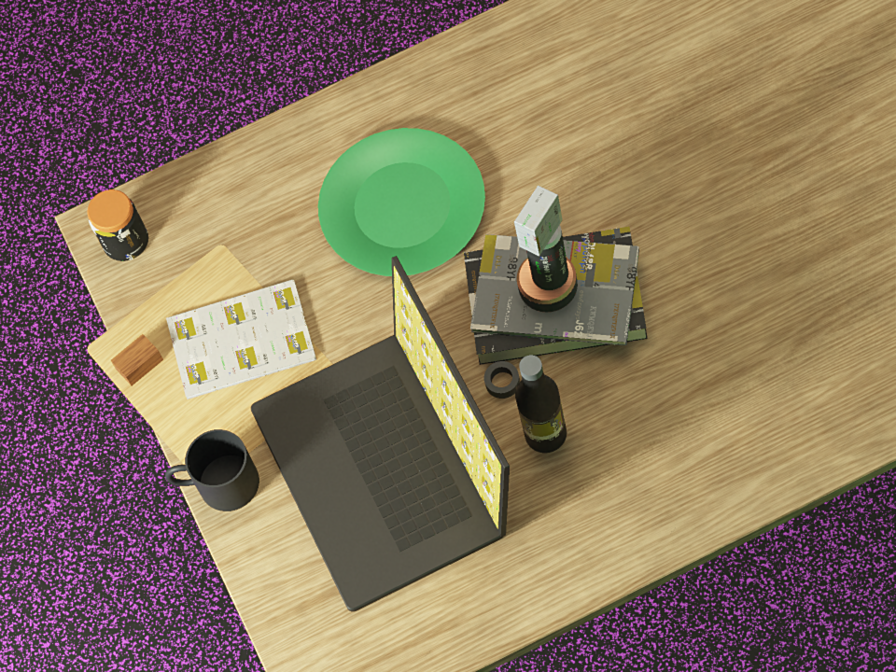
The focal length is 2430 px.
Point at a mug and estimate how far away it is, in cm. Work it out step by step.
Location: (218, 470)
Endpoints: (189, 446), (250, 500)
Span in the image = sqrt((250 - 189)^2 + (500 - 446)^2) = 81 px
Real span: about 11.7 cm
Depth = focal length * real span / span in the image = 2430 * 11.7 / 81 = 351.0 cm
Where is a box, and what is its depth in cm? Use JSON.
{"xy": [539, 220], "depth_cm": 325.8}
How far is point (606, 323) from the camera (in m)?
3.450
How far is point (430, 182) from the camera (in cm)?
363.4
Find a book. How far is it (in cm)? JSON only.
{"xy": [575, 321], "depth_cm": 345.7}
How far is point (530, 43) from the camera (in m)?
3.722
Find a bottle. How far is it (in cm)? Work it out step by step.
Location: (539, 407)
Endpoints: (518, 408), (559, 399)
Span in the image = sqrt((559 - 518)^2 + (408 - 399)^2) = 42 px
Real span: about 5.7 cm
Depth = focal length * real span / span in the image = 2430 * 5.7 / 42 = 329.8 cm
